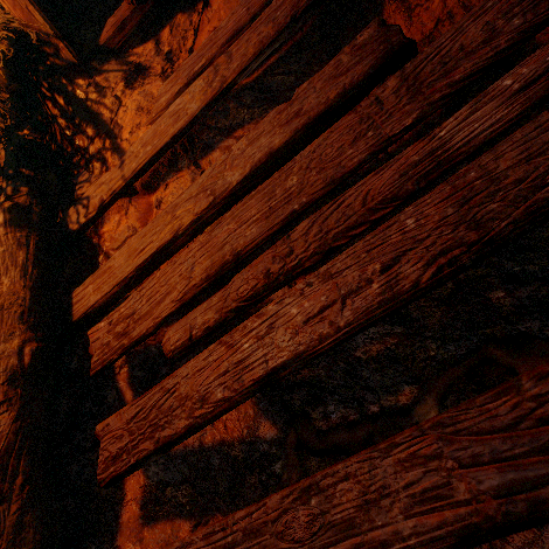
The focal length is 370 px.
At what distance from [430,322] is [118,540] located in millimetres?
1453

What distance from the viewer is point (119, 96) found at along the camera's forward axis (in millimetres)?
2341

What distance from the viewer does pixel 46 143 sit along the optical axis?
8.93 ft

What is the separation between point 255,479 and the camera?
135cm

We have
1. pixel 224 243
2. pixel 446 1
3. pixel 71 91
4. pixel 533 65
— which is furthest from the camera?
pixel 71 91

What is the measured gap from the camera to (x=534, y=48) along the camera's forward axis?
58.8 inches

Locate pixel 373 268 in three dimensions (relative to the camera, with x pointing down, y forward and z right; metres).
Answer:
(-0.02, 1.12, 0.28)

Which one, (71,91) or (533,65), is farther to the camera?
(71,91)

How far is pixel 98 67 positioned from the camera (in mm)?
2461

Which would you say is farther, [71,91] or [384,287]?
[71,91]

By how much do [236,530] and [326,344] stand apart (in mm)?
577

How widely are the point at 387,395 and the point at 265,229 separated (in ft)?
2.49

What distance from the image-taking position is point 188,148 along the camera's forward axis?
7.14 ft

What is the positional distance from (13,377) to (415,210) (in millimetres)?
1682

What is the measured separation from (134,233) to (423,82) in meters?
1.63

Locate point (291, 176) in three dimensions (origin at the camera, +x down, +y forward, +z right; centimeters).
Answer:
(-36, 144, 6)

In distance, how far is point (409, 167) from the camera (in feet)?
3.92

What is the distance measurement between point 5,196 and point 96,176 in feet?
1.87

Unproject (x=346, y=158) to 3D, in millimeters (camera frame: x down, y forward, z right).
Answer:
(-398, 1334, 243)

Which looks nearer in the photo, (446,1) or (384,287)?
(384,287)

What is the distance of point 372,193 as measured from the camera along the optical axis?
4.03ft

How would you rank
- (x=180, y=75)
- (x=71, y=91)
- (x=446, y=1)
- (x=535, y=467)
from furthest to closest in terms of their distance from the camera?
(x=71, y=91) → (x=180, y=75) → (x=446, y=1) → (x=535, y=467)

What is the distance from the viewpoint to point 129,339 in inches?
62.3
